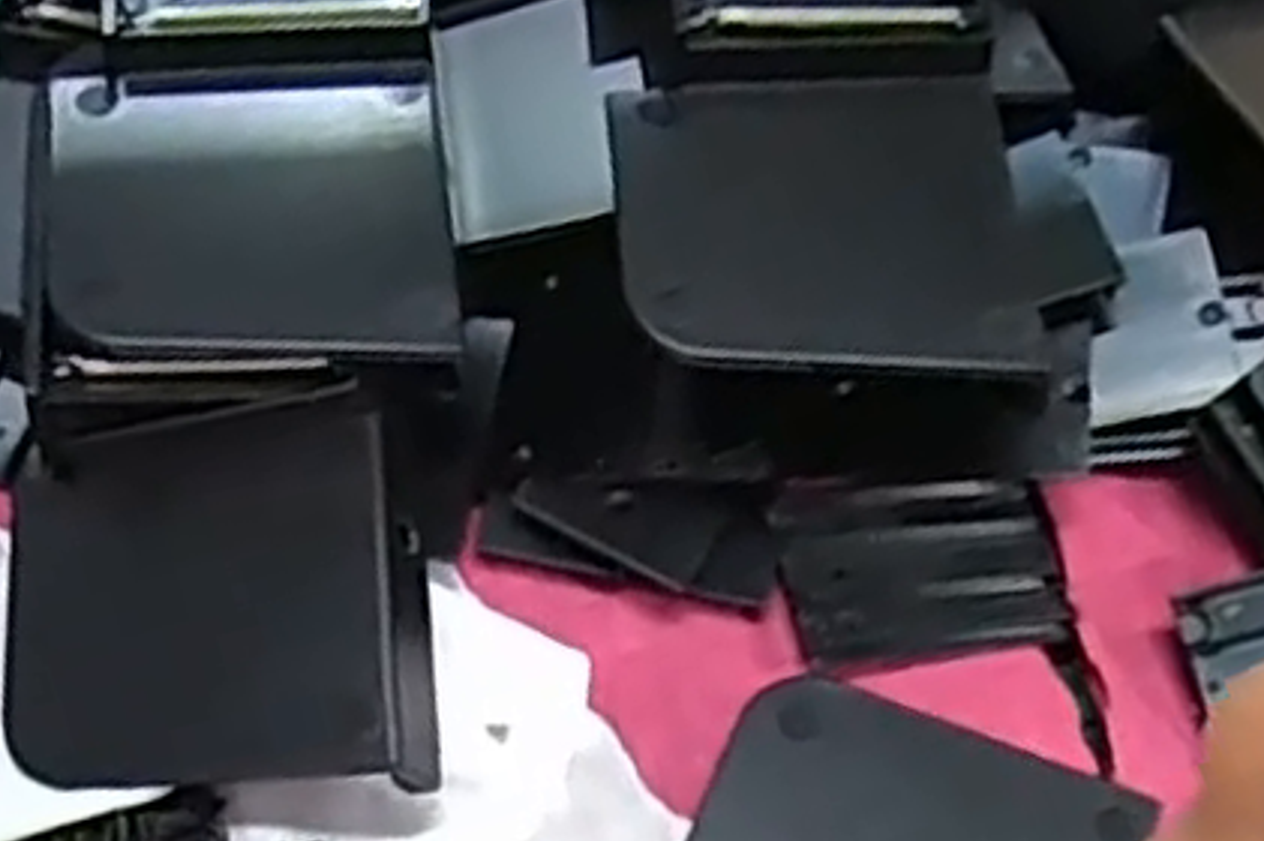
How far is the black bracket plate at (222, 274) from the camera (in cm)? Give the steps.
Edge pixels: (30, 262), (456, 262)
True span: about 7.5 cm
Apparent span = 456 - 30 = 426 px
Focal length: about 1880 px
Depth = focal length * true span / apparent span = 1880 * 7.5 / 426 = 33.1 cm
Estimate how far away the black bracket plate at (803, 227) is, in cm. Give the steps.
Edge pixels: (615, 227), (1015, 227)
True span: about 7.0 cm
Apparent span = 1015 - 615 = 400 px
Depth = focal length * true span / apparent span = 1880 * 7.0 / 400 = 32.9 cm
